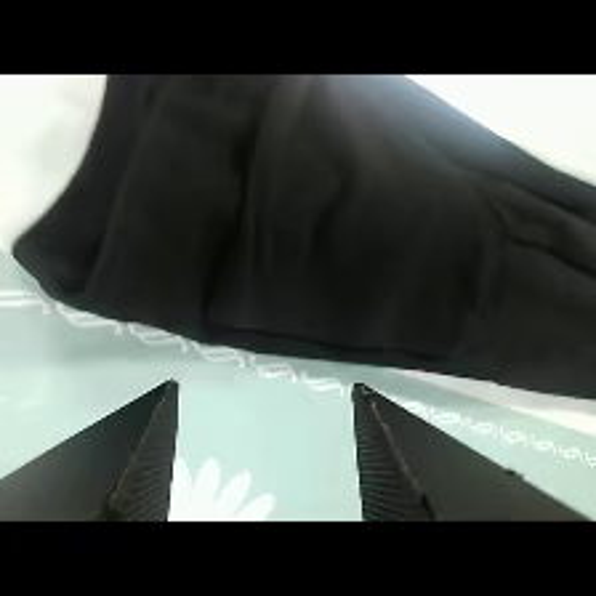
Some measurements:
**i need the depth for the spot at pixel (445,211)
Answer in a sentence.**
The spot at pixel (445,211) sits 40.4 cm from the camera.

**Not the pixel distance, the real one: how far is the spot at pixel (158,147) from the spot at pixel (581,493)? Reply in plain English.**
Straight-line distance, the spot at pixel (158,147) to the spot at pixel (581,493): 40.1 cm.

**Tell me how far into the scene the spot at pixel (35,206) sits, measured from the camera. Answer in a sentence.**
The range from the camera to the spot at pixel (35,206) is 28.3 cm.

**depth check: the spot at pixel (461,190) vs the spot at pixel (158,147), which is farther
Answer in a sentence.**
Of the two, the spot at pixel (461,190) and the spot at pixel (158,147), the farther is the spot at pixel (461,190).

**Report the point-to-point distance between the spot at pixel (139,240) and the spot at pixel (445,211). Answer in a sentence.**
The Euclidean distance from the spot at pixel (139,240) to the spot at pixel (445,211) measures 20.0 cm.

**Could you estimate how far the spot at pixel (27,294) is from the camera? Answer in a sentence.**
The camera is separated from the spot at pixel (27,294) by 28.0 cm.

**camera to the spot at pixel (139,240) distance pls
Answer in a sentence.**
From the viewpoint of this photo, the spot at pixel (139,240) is 30.6 cm away.

